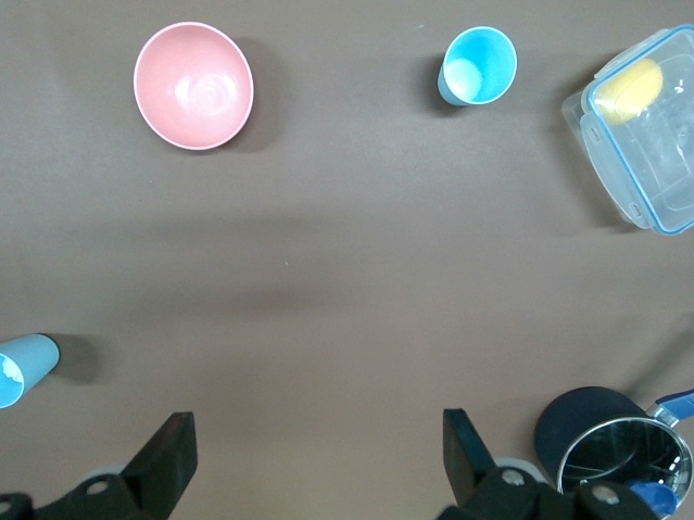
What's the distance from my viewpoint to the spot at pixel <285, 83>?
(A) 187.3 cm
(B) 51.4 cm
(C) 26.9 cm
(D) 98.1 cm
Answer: B
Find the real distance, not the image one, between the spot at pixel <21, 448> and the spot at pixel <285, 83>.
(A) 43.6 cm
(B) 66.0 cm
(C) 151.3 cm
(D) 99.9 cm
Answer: B
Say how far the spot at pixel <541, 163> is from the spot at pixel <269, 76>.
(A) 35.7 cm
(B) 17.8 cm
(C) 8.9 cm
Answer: A
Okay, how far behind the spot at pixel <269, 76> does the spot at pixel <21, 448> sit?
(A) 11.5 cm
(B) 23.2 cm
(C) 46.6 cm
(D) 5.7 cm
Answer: A
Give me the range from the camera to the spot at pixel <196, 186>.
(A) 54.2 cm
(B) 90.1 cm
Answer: A
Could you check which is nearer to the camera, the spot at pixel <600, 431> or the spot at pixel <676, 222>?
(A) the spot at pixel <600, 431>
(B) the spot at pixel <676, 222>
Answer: B
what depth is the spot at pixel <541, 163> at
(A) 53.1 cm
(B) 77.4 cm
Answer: A
